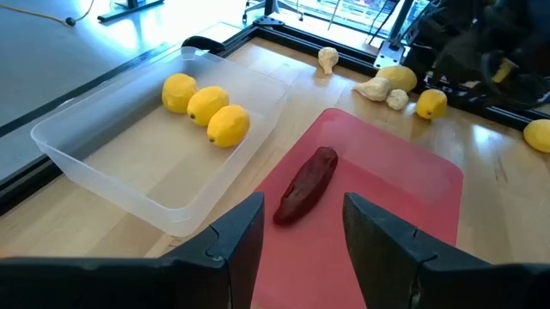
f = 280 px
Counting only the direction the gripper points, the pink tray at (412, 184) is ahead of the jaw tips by 24 cm.
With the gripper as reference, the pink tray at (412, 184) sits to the right.
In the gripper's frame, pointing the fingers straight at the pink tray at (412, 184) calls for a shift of 17 cm right and 11 cm down.
